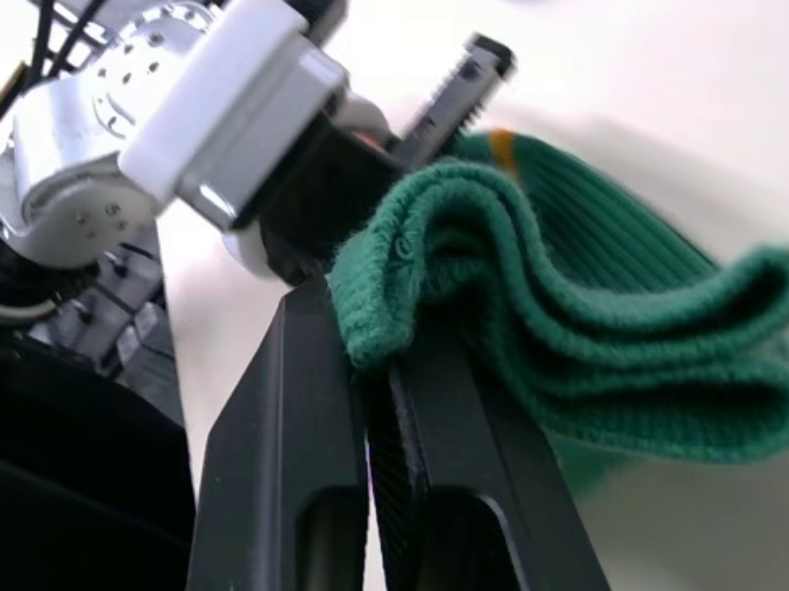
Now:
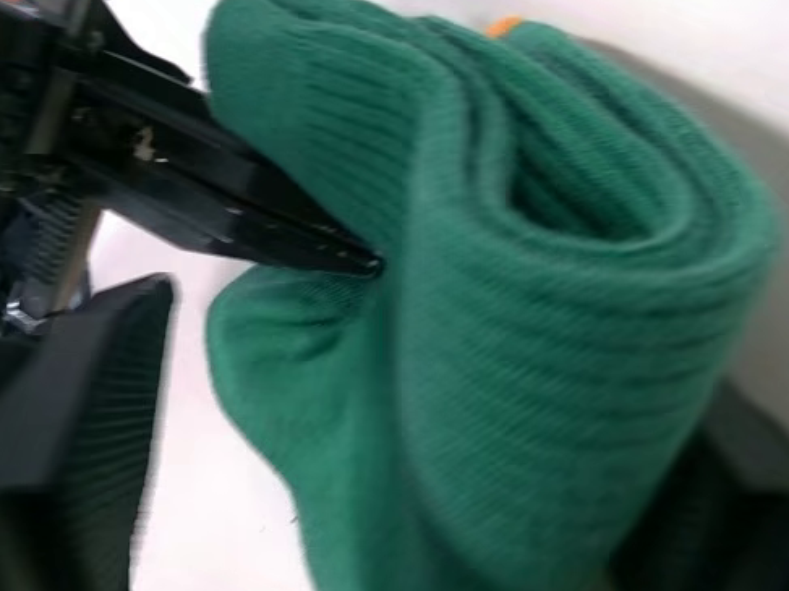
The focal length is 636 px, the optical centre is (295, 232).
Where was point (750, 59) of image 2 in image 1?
[630, 166]
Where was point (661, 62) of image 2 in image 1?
[591, 163]
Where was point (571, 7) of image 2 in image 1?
[550, 130]
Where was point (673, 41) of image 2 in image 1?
[597, 153]
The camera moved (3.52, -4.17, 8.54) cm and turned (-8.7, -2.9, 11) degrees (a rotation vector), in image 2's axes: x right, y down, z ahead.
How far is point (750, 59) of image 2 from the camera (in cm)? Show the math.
Same point in image 1: (630, 166)
Lens distortion: too large to triangulate
Depth by eye ≈ 8.7 cm
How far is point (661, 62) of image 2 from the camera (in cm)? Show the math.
Same point in image 1: (591, 163)
Lens distortion: small
Corrected for the turn = (591, 163) rotated by (8.7, 2.9, -11) degrees = (613, -2)
Shift in y = -2 - 62 = -64 px
Pixels from centre = -2 - 232 = -234 px
Depth = (focal length × move down - pixels from centre × move ahead) / shift = (636 × (-4.17) - (-234) × 8.54) / (-64) = (-2652.12 - (-1998.36)) / (-64) = -653.76 / (-64) = 10.2 cm
